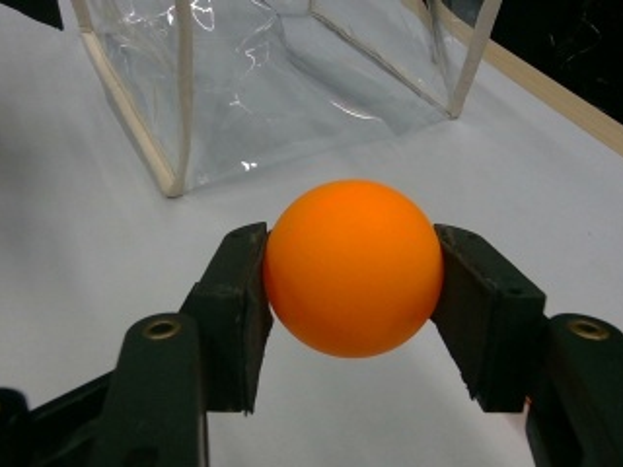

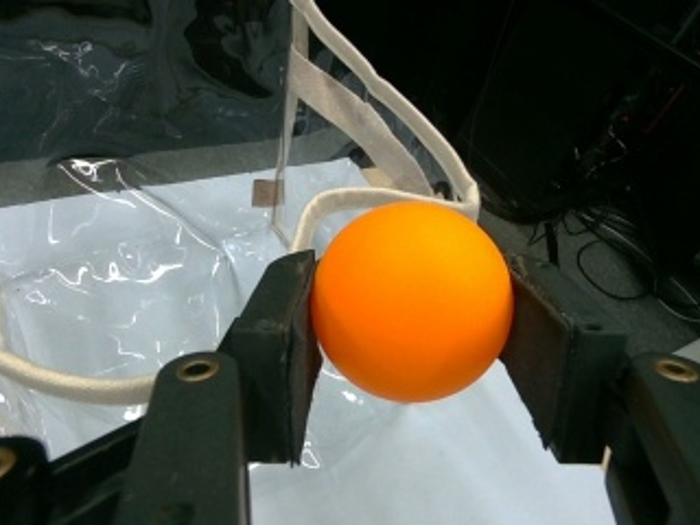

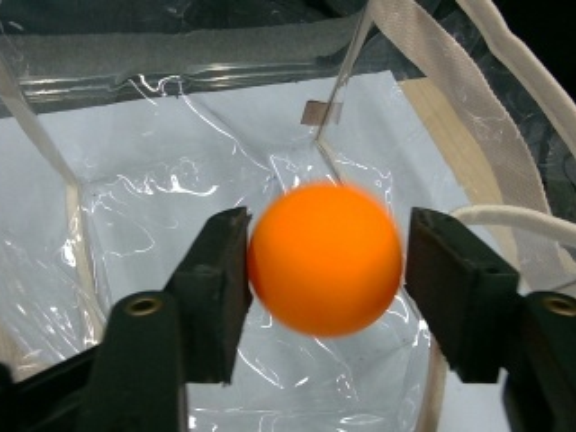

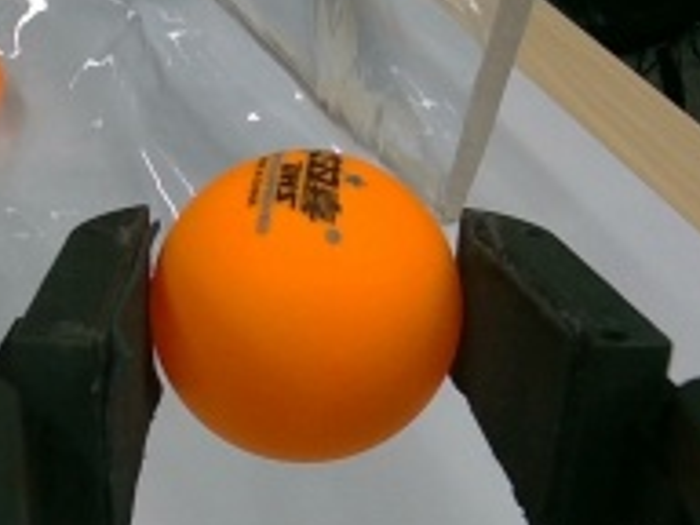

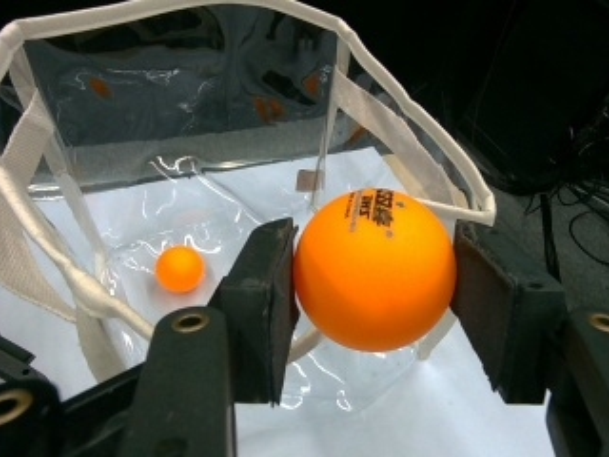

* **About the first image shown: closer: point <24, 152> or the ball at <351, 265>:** The ball at <351, 265>
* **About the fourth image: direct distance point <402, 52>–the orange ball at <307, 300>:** 14.8 in
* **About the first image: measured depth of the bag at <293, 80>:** 13.6 in
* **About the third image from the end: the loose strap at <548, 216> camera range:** 4.8 in
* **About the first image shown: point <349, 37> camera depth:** 16.1 in
